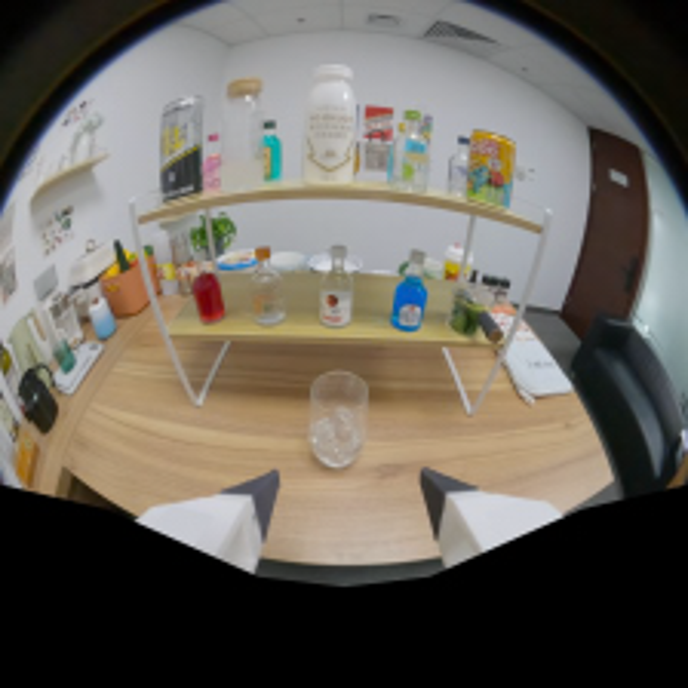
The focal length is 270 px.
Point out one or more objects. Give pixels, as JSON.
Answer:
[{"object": "upright glass", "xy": [339, 416]}]

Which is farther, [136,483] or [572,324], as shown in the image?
[572,324]

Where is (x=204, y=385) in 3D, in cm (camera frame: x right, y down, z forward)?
(-26.2, 7.4, 45.2)

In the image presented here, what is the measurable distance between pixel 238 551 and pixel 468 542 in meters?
0.076

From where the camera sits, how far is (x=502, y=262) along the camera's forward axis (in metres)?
2.072

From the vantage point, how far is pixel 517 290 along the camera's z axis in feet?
7.301

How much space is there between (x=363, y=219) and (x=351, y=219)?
0.311ft

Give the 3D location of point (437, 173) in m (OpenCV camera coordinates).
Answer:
(0.712, -1.316, 1.643)

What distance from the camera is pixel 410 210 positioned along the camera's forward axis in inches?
72.91

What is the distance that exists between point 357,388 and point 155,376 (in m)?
0.441

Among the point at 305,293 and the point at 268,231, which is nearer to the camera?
the point at 305,293

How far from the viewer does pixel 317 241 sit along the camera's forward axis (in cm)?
201.7

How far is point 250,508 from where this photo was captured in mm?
87

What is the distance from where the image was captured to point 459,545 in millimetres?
66

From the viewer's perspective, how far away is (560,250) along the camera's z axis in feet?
6.249

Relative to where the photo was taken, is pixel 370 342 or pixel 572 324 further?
pixel 572 324

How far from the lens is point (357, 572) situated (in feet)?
2.416

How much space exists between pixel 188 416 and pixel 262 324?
231 millimetres
